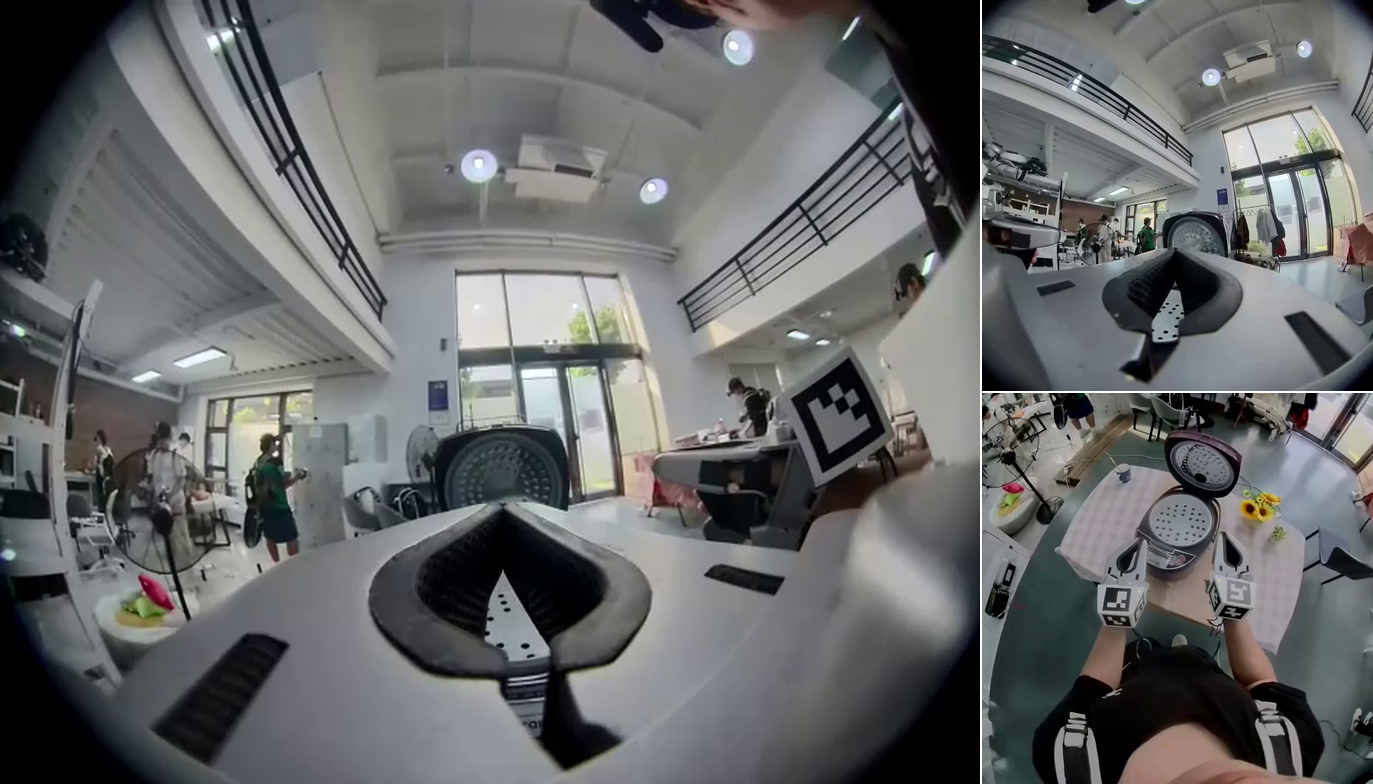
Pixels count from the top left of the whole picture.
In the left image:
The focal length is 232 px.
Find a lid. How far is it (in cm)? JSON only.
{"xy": [498, 468], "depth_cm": 43.4}
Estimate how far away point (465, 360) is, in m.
3.750
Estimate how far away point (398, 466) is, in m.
3.043
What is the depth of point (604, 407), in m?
3.851
